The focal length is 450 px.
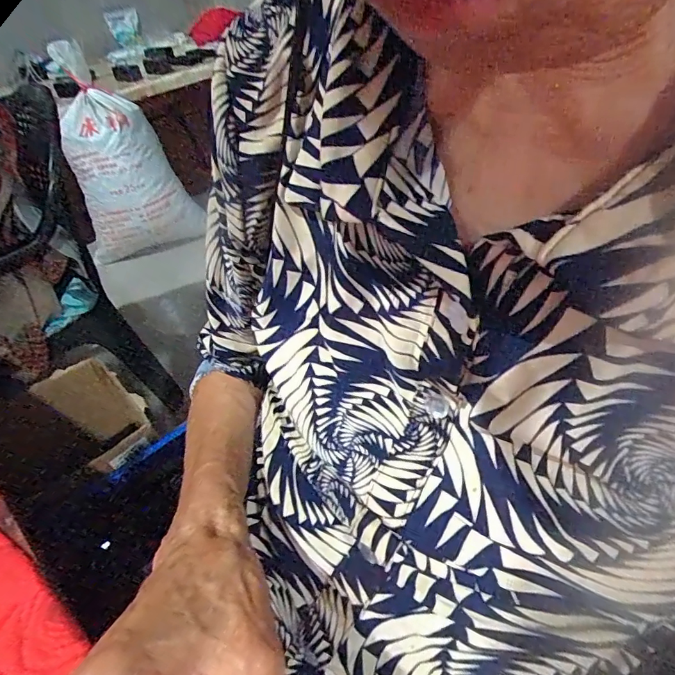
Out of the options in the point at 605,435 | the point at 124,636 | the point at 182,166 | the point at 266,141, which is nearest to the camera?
the point at 124,636

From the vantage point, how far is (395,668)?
0.224 meters

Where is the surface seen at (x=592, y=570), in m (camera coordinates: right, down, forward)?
(0.105, 0.097, 0.187)

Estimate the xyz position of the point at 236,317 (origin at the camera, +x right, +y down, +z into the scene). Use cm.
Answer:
(-7.3, -1.4, 32.7)

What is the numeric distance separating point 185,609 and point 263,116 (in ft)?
0.704

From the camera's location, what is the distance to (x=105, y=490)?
632 mm

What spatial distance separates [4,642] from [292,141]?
31.3cm

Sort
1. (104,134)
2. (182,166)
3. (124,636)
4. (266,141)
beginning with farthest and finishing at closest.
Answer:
1. (182,166)
2. (104,134)
3. (266,141)
4. (124,636)

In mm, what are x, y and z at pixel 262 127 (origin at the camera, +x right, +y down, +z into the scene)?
(-38, -106, 229)

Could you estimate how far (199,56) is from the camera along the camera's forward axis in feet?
6.214

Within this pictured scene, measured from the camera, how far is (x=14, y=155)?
638 mm

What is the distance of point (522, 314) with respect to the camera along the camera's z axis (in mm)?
158

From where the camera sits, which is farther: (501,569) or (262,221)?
(262,221)

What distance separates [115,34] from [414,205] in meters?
2.213

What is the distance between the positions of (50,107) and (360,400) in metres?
0.907

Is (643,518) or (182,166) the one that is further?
(182,166)

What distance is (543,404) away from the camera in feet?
0.551

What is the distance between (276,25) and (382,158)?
0.106m

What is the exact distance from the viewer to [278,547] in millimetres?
264

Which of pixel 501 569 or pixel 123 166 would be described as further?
pixel 123 166

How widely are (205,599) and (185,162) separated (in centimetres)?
171.9

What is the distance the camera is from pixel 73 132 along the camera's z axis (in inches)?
48.58

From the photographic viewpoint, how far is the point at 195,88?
5.833ft
